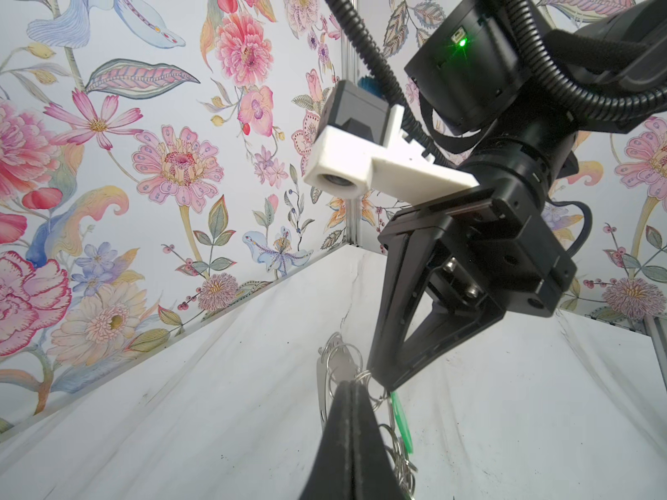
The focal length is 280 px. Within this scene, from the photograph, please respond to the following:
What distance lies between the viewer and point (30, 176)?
15.57 inches

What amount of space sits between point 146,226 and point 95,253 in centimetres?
7.9

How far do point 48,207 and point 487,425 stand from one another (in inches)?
26.06

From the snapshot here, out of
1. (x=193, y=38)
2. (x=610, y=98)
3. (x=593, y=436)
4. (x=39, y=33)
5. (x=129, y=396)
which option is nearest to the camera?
(x=610, y=98)

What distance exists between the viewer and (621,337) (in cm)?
48.0

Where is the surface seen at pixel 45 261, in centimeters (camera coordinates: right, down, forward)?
(-40.8, 1.5, 42.6)

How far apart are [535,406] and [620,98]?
1.289 ft

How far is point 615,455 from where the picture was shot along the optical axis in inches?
12.66

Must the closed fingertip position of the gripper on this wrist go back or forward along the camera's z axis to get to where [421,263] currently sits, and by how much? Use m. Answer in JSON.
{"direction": "forward", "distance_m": 0.049}

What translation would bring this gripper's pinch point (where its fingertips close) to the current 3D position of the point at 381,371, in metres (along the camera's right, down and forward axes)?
(0.020, 0.011, 0.053)

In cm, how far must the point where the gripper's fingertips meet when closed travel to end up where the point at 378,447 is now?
2.9

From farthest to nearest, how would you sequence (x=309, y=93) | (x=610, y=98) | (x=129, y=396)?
(x=309, y=93), (x=129, y=396), (x=610, y=98)

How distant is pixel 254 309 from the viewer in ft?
2.056

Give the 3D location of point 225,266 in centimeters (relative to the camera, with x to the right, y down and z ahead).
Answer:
(-23.8, 3.2, 64.2)

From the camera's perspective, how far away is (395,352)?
14.9cm

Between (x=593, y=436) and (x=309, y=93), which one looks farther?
(x=309, y=93)

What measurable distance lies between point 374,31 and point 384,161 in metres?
0.761

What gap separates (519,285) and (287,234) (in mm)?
658

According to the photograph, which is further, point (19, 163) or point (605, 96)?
point (19, 163)

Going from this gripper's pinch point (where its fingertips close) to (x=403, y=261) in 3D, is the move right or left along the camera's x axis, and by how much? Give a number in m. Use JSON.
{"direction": "right", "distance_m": 0.035}

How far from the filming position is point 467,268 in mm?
146

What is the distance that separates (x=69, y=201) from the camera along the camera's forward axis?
1.408ft

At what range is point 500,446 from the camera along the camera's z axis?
344mm

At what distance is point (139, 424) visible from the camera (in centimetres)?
41.1

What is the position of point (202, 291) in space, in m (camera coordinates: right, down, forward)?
(-0.275, 0.081, 0.616)

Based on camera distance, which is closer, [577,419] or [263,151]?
[577,419]

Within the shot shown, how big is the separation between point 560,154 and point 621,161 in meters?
0.513
